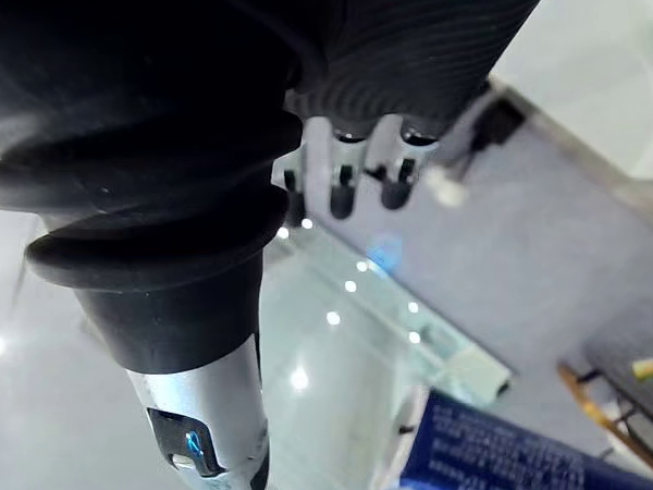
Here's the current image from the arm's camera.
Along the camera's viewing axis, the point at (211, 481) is 0.088m out.
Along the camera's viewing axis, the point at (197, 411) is 0.074m out.
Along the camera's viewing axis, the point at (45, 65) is 0.044m out.
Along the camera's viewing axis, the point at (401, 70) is 0.085m out.
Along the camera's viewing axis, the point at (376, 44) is 0.077m out.
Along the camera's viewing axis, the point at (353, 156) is 0.147m out.
